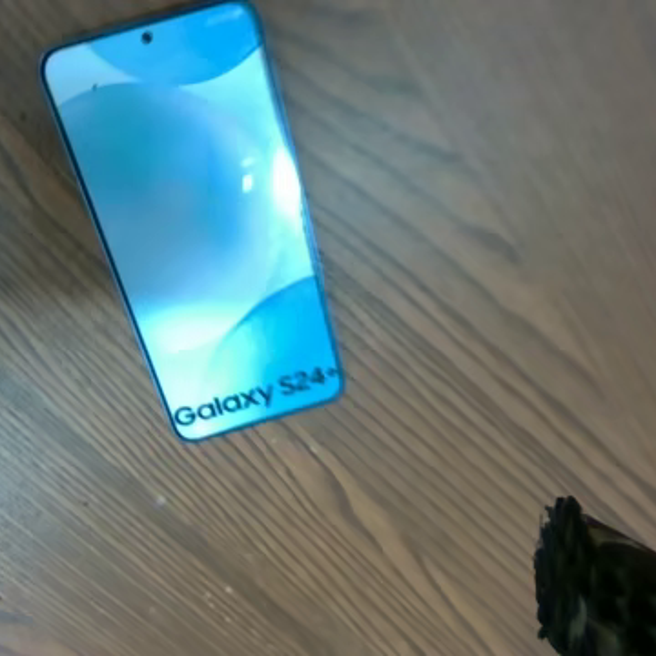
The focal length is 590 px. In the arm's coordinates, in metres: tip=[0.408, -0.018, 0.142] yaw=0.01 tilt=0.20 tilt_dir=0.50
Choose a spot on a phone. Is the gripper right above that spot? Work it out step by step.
Phone: at (163, 92)
Spot straight below the gripper: (199, 289)
Gap right in the image ≈ -0.009 m
Gap up in the image ≈ 0.069 m
Image right, in the arm's axes = (cos(yaw), sin(yaw)) = (cos(0.01), sin(0.01)) = (1.000, 0.010)
Image up, in the arm's axes = (-sin(yaw), cos(yaw)) = (-0.010, 1.000)
Move = gap right × image right + gap up × image up = -0.009 × (1.000, 0.010) + 0.069 × (-0.010, 1.000) = (-0.010, 0.069) m
New position = tip + move = (0.408, -0.018) + (-0.010, 0.069) = (0.398, 0.051) m
Length of the move = √((-0.010)² + 0.069²) = 0.070 m
Lined up (within 0.02 m)? 0.070 ≥ 0.02, so no
